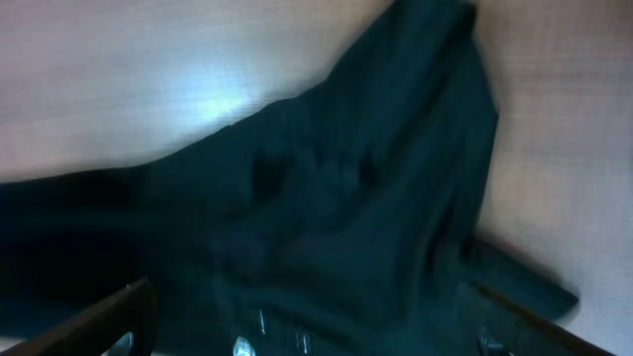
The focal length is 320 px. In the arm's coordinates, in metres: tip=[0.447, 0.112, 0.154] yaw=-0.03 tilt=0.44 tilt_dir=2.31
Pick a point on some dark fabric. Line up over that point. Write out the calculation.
Dark fabric: pixel (300, 222)
Where the gripper would land: (379, 198)
Error right in the picture ≈ -0.066 m
Error up in the picture ≈ -0.026 m
Picture right, in the arm's axes = (cos(yaw), sin(yaw)) = (cos(-0.03), sin(-0.03)) = (1.000, -0.030)
Picture up, in the arm's axes = (-sin(yaw), cos(yaw)) = (0.030, 1.000)
Move = error right * picture right + error up * picture up = -0.066 * (1.000, -0.030) + (-0.026) * (0.030, 1.000) = (-0.067, -0.024) m
Target = tip + move = (0.447, 0.112) + (-0.067, -0.024) = (0.380, 0.088) m
Length of the move = sqrt((-0.067)^2 + (-0.024)^2) = 0.071 m
Lined up to begin with (within 0.02 m)? 0.071 >= 0.02, so no
